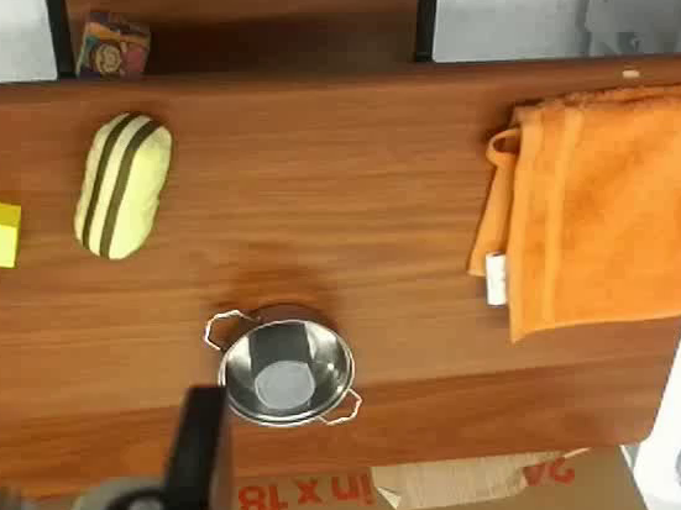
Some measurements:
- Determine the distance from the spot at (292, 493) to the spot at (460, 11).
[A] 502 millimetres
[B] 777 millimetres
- [B] 777 millimetres
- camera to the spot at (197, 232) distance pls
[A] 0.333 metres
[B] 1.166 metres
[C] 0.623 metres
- [C] 0.623 metres
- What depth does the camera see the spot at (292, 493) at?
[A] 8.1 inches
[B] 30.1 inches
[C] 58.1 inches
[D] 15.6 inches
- [B] 30.1 inches
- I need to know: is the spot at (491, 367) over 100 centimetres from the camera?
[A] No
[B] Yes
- [A] No
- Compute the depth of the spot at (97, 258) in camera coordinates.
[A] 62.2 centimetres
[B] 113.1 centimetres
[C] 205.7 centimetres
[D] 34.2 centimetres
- [A] 62.2 centimetres
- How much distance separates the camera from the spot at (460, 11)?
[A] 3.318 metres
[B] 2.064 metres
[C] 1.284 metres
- [C] 1.284 metres
